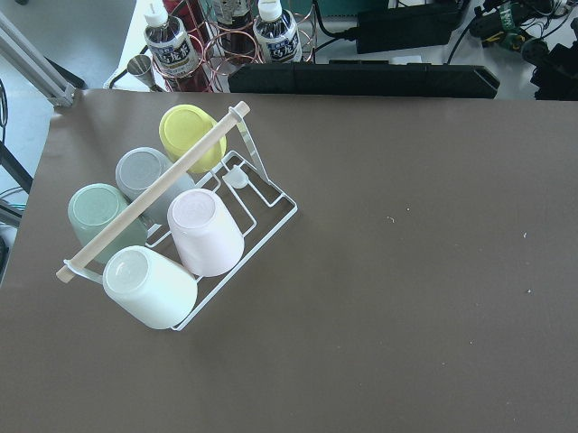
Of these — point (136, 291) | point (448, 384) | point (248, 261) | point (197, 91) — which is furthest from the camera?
point (197, 91)

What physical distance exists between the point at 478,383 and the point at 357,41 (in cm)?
58.5

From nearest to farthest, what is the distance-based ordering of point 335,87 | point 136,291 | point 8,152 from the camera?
point 136,291 → point 335,87 → point 8,152

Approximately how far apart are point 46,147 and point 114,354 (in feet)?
1.136

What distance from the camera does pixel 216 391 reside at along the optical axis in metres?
0.508

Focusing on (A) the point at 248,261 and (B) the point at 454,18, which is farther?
(B) the point at 454,18

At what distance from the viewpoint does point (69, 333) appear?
21.71 inches

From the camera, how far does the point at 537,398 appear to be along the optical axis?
1.541 feet

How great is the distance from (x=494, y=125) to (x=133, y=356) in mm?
575

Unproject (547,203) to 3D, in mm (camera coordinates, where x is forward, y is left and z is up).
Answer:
(542, -334, 20)

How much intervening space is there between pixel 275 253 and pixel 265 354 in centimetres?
12.8

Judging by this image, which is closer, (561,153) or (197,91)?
(561,153)

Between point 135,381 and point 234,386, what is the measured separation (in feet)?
0.410

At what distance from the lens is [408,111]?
0.608m

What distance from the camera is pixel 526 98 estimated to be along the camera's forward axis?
2.307ft

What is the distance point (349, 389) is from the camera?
494mm

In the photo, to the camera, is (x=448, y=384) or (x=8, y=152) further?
(x=8, y=152)

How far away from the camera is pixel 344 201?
57.2 cm

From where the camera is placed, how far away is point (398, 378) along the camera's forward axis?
1.614ft

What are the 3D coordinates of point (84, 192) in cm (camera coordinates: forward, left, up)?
(43.3, 21.2, 2.7)

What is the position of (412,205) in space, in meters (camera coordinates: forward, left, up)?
(0.561, -0.164, 0.018)

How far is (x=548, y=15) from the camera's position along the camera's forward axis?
0.681m

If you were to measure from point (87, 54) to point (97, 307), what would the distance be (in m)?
1.671
